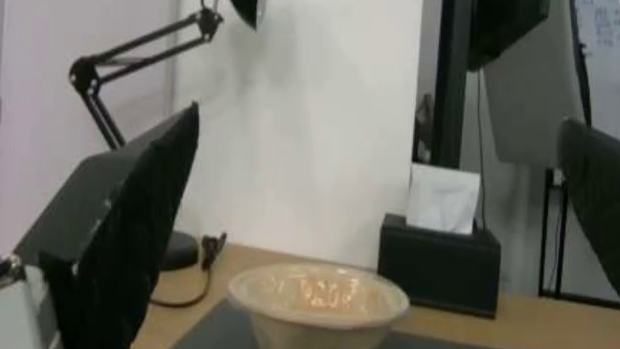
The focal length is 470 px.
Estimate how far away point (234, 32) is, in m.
1.00
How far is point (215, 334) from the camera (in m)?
0.59
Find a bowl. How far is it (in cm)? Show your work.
Position in the image: (323, 326)
Endpoints: (251, 319), (397, 319)
Size in the image = 397 - 251 = 146 px
Actual size ≈ 15.9 cm
Distance = focal length * actual size / size in the image = 470 * 15.9 / 146 = 51.2 cm
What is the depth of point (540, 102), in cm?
191.3
